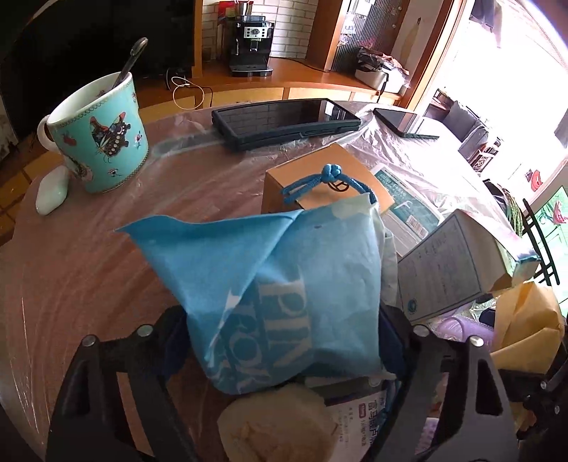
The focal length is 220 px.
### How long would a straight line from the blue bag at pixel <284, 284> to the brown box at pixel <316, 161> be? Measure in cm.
7.8

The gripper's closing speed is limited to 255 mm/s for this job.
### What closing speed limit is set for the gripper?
The closing speed limit is 255 mm/s.

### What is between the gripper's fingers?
A crinkled blue packet is between the gripper's fingers.

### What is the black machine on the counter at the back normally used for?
It looks like a coffee machine, which is normally used for making coffee.

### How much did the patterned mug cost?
The photo can't show what the mug cost, so I can't tell.

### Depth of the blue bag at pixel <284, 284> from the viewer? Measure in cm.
7.3

